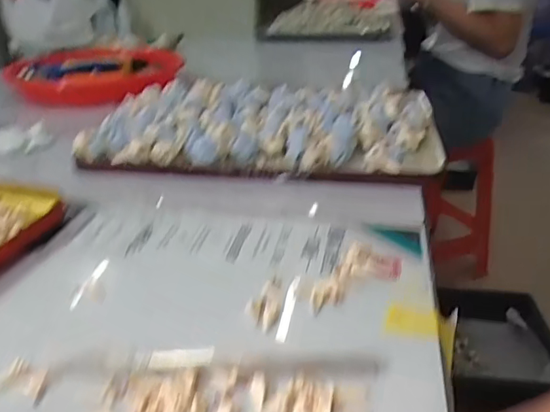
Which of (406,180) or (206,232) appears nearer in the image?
(206,232)

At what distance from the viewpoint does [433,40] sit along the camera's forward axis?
4.129ft

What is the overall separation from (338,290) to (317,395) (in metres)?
0.075

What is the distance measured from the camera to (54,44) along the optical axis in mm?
786

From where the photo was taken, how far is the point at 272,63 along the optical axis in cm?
103.6

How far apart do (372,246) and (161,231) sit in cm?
13.8

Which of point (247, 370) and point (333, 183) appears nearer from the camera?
point (247, 370)

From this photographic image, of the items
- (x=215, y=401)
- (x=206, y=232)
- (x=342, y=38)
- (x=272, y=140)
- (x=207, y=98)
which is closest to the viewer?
(x=215, y=401)

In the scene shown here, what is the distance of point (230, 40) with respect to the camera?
1.037 metres

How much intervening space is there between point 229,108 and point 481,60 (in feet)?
3.079

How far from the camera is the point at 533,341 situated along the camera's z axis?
114.1 cm

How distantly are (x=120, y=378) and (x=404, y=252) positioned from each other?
176mm

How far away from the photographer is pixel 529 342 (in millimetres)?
1138

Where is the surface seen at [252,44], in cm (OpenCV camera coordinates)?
(-4.4, -31.5, 102.0)

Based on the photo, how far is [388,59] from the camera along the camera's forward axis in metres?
0.908

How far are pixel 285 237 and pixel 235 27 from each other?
0.766m

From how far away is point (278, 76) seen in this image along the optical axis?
104.9 cm

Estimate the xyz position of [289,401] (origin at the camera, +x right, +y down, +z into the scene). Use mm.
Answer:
(6, 78, 208)

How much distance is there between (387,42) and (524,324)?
70.7 centimetres

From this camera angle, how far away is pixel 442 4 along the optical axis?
124.7 cm

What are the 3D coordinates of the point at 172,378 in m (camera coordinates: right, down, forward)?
(-0.043, 0.072, 0.218)

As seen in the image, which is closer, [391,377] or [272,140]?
[391,377]

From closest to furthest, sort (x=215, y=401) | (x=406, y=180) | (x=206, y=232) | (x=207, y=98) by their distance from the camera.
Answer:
(x=215, y=401)
(x=206, y=232)
(x=406, y=180)
(x=207, y=98)
